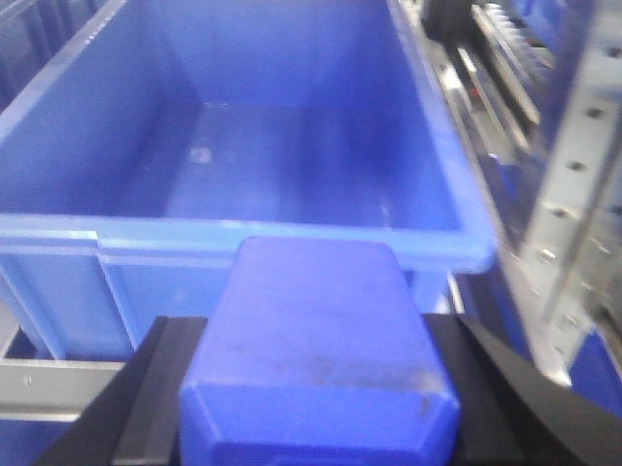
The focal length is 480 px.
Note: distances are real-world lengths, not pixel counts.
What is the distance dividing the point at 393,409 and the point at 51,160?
1.402 feet

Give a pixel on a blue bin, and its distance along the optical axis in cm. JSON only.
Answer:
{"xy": [283, 146], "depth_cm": 65.4}

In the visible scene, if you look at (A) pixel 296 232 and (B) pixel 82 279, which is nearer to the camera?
(A) pixel 296 232

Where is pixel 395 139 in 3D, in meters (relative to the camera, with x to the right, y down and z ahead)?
(0.095, -0.088, 0.541)

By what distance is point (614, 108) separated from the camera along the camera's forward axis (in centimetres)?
38.9

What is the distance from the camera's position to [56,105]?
1.396ft

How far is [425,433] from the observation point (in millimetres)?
63

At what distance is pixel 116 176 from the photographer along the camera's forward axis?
54.9cm

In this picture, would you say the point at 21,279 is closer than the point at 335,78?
Yes

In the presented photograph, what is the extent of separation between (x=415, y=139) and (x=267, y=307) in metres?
0.386

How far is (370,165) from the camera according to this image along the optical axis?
0.628 m

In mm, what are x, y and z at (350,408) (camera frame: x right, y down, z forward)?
(5, 26, 65)

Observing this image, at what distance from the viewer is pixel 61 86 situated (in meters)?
0.433

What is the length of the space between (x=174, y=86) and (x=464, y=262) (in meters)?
0.554

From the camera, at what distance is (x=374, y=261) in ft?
0.348

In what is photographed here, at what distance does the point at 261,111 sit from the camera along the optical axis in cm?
72.1

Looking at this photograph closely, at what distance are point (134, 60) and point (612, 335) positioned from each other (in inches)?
25.30

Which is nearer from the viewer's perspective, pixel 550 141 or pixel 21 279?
pixel 21 279
